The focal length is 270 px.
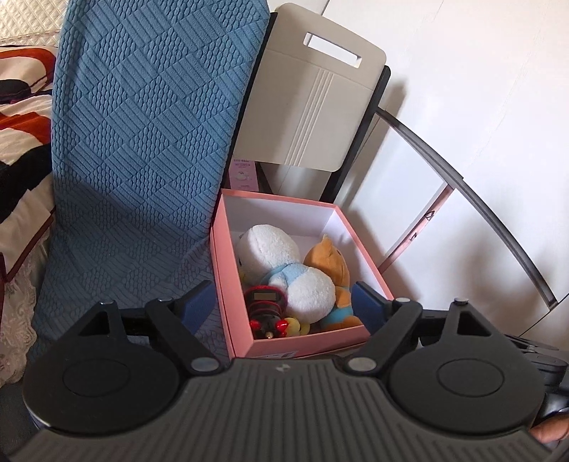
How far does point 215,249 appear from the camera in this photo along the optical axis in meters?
0.55

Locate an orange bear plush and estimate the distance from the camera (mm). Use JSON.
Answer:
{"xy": [331, 267], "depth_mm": 511}

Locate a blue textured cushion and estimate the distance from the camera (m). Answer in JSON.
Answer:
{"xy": [142, 142], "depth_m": 0.407}

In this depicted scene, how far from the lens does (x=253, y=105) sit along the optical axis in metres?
0.49

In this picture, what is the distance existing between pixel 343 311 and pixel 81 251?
0.54 meters

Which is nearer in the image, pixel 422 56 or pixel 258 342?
pixel 258 342

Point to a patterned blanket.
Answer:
(21, 142)

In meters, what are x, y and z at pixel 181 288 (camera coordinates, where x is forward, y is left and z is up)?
(0.485, 0.208, -0.113)

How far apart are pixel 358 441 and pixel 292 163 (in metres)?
0.63

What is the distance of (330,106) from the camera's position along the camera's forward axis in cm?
56.4

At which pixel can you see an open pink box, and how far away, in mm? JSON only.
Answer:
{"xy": [228, 284], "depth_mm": 444}

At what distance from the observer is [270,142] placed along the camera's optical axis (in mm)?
568

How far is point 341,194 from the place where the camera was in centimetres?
90.4

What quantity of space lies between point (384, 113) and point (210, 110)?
0.58m

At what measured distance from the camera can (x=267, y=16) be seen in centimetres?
33.0

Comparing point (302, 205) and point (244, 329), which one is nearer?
point (244, 329)

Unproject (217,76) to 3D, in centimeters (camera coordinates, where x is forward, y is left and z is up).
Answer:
(38.0, 11.8, 25.7)

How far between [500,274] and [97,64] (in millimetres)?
850

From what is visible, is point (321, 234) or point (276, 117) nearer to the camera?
point (276, 117)

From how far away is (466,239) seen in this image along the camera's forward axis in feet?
1.67

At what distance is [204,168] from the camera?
1.590 feet
